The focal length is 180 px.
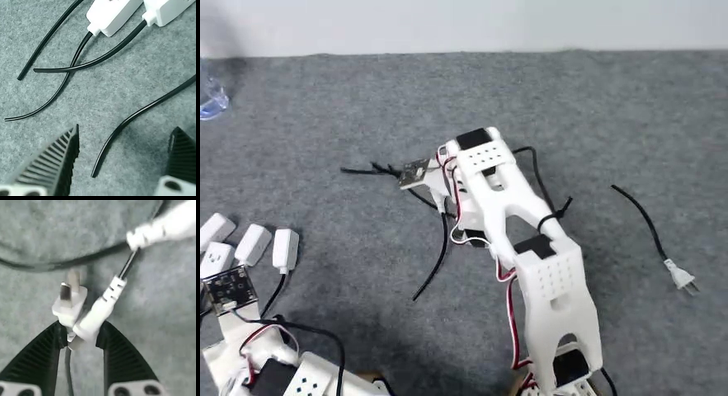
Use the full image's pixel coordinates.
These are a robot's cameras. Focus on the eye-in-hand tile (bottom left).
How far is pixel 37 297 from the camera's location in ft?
0.473

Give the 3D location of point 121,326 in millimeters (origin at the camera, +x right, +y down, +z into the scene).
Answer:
(19, 23, 153)

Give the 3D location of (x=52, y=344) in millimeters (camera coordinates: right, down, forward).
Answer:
(-25, 26, 104)

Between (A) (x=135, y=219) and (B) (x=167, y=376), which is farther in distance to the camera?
(B) (x=167, y=376)

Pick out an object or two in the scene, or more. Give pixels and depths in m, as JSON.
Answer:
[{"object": "two-prong plug", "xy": [68, 308], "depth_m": 0.111}]

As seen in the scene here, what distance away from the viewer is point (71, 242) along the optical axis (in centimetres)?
11.6

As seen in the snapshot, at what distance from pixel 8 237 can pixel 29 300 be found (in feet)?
0.166

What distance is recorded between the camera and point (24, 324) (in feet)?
0.534

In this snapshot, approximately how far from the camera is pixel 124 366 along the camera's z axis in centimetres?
9.1

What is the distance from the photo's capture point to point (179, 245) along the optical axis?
11.2 cm

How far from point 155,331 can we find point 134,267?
5.8 centimetres

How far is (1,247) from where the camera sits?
120 millimetres

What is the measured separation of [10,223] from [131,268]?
0.081 metres

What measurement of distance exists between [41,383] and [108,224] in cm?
9.1

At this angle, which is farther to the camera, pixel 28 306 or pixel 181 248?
pixel 28 306

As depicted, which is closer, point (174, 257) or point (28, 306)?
point (174, 257)

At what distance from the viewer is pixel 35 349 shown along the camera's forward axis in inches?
3.76

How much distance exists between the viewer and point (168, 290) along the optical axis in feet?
0.424
